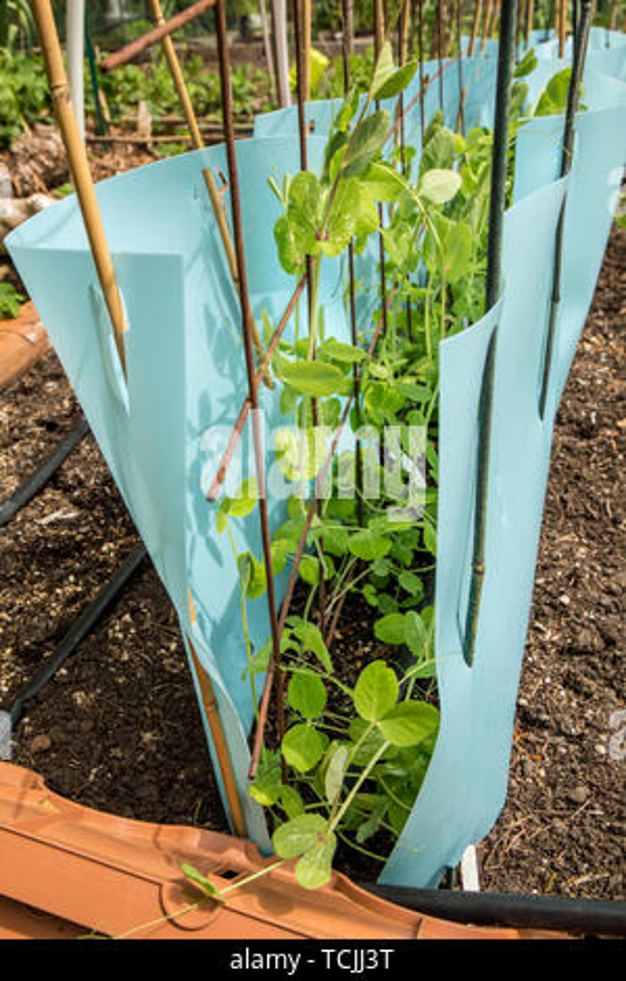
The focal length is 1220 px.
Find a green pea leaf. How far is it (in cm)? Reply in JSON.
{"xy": [366, 142], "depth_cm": 77.1}
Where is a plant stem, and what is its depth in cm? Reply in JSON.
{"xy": [359, 781], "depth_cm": 81.3}
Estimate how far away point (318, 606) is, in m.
1.169
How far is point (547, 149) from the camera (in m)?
1.121
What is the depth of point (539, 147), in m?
1.110
